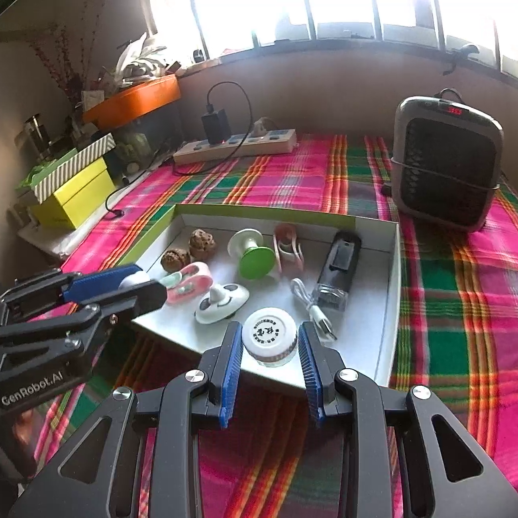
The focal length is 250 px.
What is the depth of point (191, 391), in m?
0.07
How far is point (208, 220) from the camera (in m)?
0.27
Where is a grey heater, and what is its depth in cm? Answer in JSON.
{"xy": [447, 163], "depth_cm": 16.6}
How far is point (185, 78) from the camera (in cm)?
47.6
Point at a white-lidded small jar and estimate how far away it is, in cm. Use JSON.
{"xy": [269, 337], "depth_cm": 11.2}
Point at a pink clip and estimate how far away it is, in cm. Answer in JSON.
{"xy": [190, 281], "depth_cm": 20.2}
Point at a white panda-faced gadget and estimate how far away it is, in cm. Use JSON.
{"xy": [222, 305], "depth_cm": 17.2}
